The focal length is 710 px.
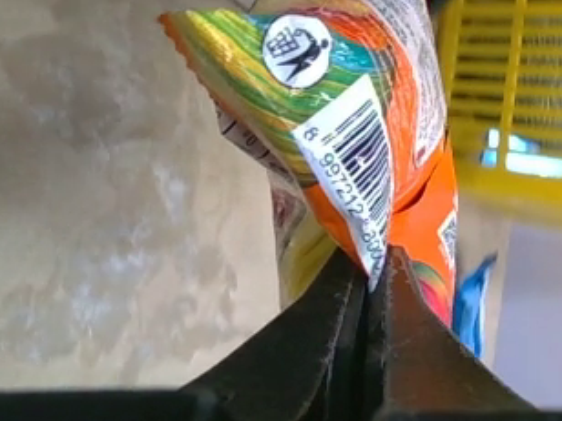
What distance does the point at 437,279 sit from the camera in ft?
0.522

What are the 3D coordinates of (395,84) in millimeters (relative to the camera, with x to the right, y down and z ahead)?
(21, -23, 127)

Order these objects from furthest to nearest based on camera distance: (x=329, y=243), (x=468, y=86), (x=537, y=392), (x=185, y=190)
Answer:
(x=537, y=392) → (x=468, y=86) → (x=185, y=190) → (x=329, y=243)

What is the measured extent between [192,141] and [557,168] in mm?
257

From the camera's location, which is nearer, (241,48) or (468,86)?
(241,48)

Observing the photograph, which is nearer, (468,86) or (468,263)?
(468,86)

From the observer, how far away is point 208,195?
1.057 feet

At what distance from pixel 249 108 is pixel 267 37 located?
1.1 cm

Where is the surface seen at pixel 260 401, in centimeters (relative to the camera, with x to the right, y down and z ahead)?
(-0.2, 1.9, 7.6)

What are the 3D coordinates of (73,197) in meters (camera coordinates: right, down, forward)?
(-0.070, -0.005, 0.263)

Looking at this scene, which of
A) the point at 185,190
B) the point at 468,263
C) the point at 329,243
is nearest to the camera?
the point at 329,243

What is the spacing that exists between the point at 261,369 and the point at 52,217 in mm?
184

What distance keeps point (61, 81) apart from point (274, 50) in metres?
0.159

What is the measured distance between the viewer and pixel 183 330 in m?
0.320

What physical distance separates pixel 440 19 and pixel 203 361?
0.317 metres

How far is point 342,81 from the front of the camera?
116 millimetres

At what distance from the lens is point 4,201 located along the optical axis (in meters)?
0.241

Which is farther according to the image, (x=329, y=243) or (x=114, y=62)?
(x=114, y=62)

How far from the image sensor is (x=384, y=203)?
0.403 ft

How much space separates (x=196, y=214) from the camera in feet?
1.039

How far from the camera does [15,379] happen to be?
25.4 cm

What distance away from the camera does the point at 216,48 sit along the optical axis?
10.7 centimetres
